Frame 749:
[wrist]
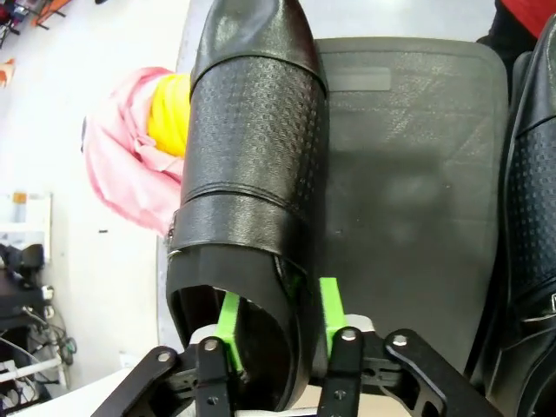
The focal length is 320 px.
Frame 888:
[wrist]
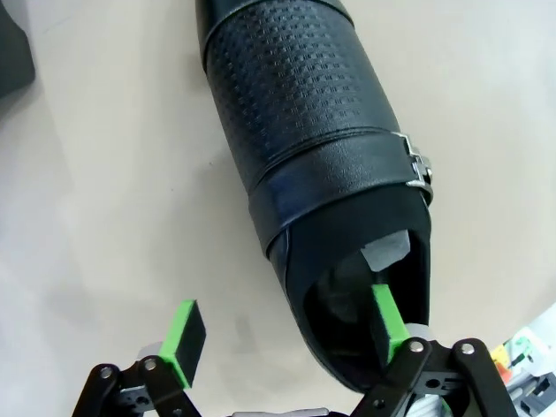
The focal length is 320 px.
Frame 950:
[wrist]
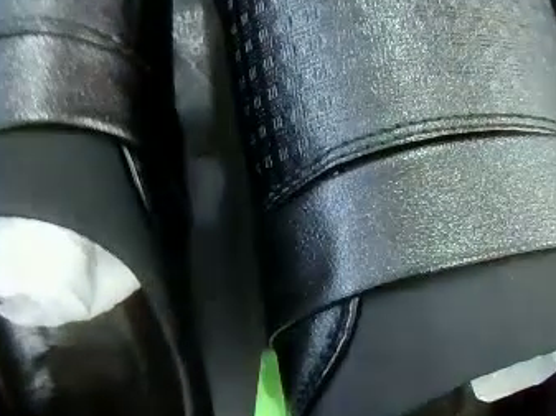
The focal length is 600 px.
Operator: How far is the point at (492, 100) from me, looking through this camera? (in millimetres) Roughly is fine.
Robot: 101
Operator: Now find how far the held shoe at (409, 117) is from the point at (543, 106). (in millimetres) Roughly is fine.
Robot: 28
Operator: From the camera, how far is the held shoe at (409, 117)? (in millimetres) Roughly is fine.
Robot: 100
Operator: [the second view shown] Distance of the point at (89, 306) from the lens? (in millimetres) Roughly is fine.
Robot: 202
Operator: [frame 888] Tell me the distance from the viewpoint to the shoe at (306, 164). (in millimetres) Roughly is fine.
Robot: 112
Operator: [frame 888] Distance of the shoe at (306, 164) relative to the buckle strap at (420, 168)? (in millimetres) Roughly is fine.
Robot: 49
